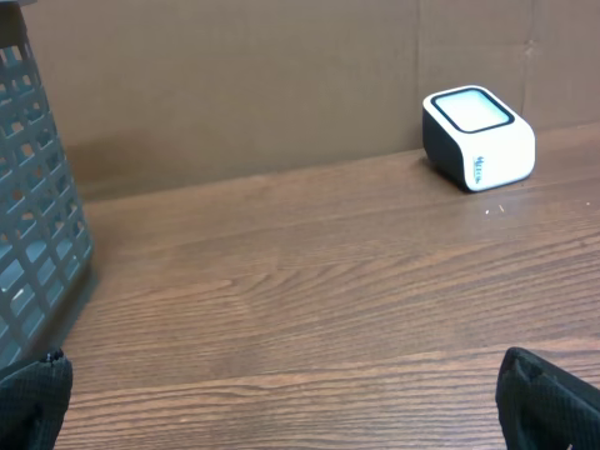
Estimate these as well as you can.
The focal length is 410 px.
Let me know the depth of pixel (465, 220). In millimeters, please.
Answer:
433 mm
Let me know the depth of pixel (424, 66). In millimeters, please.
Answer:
562 mm
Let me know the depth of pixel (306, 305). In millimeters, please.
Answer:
359 mm
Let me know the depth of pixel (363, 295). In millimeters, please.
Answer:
359 mm
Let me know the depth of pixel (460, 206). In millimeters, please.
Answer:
458 mm
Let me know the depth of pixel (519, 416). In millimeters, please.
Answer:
82 mm
